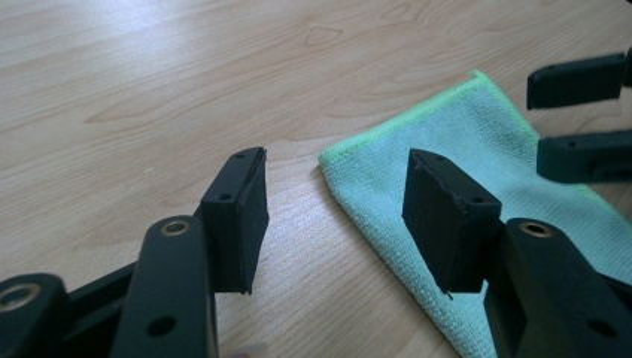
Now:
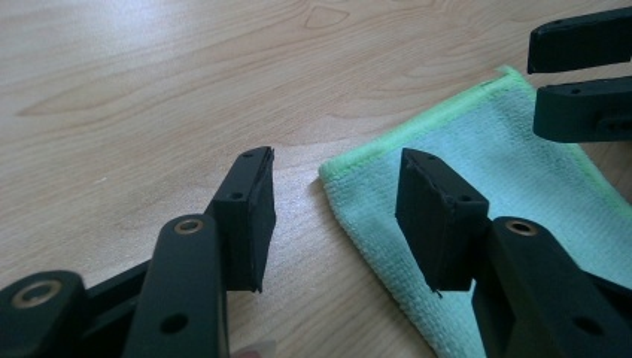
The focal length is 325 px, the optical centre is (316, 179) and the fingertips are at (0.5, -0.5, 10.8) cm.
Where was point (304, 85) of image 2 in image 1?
[305, 92]
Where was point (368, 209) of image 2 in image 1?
[359, 187]
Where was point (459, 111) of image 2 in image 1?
[435, 108]
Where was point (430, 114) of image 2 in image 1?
[409, 111]
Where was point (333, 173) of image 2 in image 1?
[329, 159]
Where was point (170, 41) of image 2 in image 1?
[196, 60]
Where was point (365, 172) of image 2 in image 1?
[355, 158]
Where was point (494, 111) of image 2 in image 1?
[465, 107]
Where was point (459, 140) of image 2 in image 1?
[435, 132]
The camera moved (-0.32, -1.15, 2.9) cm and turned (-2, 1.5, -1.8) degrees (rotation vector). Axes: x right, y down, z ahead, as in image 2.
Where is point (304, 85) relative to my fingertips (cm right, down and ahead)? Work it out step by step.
In image 1: (305, 92)
Lens distortion: small
With the camera's turn undone = (305, 92) rotated by (2, -1.5, 1.8) degrees = (299, 79)
Disparity in y = 79 - 85 = -6 px, too small to triangulate
Estimated depth ≈ 15.1 cm
Right of the camera = (x - centre x) × depth / focal length = (304 - 316) × 15.1 / 325 = -0.6 cm
Down from the camera = (y - centre y) × depth / focal length = (85 - 179) × 15.1 / 325 = -4.4 cm
Offset = (right, down, depth) - fingertips = (-0.6, -4.4, 15.1) - (0.5, -0.5, 10.8) = (-1.1, -3.9, 4.3) cm
Is that point where the fingertips would close? no
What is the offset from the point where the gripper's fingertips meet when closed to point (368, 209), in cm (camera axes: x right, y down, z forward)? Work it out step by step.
In image 1: (359, 187)
Lens distortion: small
With the camera's turn undone = (359, 187) rotated by (2, -1.5, 1.8) degrees = (350, 177)
Disparity in y = 177 - 209 = -32 px
Pixels from centre = 177 - 179 = -2 px
Depth = (focal length × move down - pixels from centre × move ahead) / disparity = (325 × (-1.15) - (-2) × 2.9) / (-32) = (-373.75 - (-5.8)) / (-32) = -367.95 / (-32) = 11.5 cm
Right of the camera = (x - centre x) × depth / focal length = (368 - 316) × 11.5 / 325 = 1.8 cm
Down from the camera = (y - centre y) × depth / focal length = (209 - 179) × 11.5 / 325 = 1.1 cm
Offset = (right, down, depth) - fingertips = (1.8, 1.1, 11.5) - (0.5, -0.5, 10.8) = (1.3, 1.6, 0.7) cm
Is that point where the fingertips would close? maybe
